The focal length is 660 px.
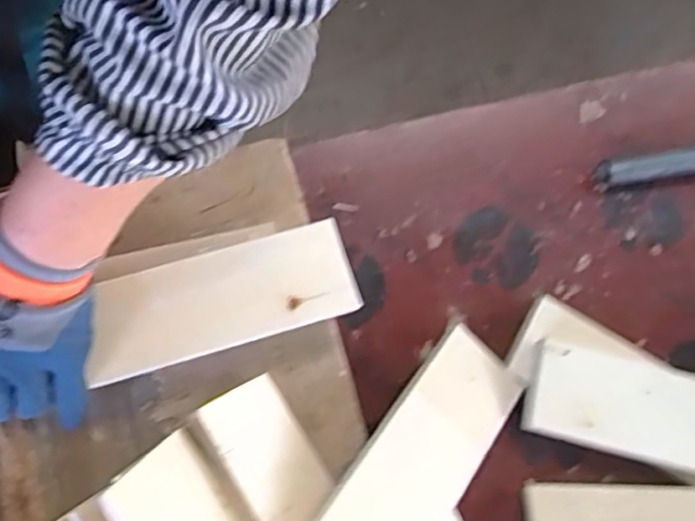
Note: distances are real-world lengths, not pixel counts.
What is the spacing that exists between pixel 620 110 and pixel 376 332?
294mm

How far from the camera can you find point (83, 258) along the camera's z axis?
0.387 meters

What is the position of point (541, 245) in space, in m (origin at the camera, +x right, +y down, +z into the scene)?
(0.156, -0.012, 0.568)

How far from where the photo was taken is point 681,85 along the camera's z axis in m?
0.619

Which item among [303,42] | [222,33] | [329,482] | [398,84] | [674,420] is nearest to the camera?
[222,33]

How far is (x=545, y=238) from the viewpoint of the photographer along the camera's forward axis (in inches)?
22.41

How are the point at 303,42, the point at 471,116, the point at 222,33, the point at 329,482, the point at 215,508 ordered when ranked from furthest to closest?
1. the point at 471,116
2. the point at 329,482
3. the point at 215,508
4. the point at 303,42
5. the point at 222,33

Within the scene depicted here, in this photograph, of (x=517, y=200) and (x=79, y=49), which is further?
(x=517, y=200)

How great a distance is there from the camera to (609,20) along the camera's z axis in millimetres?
1506

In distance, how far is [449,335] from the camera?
51.7cm

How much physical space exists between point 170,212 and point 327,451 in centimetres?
22.1

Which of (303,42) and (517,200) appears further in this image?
(517,200)

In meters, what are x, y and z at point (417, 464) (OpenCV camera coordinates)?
(0.048, 0.144, 0.473)

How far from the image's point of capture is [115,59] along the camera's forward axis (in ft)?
0.956

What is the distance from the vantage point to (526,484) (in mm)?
521

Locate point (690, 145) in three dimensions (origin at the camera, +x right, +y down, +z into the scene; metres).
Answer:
(0.283, -0.096, 0.599)

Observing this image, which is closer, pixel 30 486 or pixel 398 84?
pixel 30 486

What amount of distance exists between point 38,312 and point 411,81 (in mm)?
1244

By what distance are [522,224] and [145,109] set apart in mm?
357

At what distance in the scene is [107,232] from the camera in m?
0.385

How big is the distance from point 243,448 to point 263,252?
0.452 feet

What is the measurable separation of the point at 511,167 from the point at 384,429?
0.834 feet

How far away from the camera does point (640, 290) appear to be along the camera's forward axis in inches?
22.83
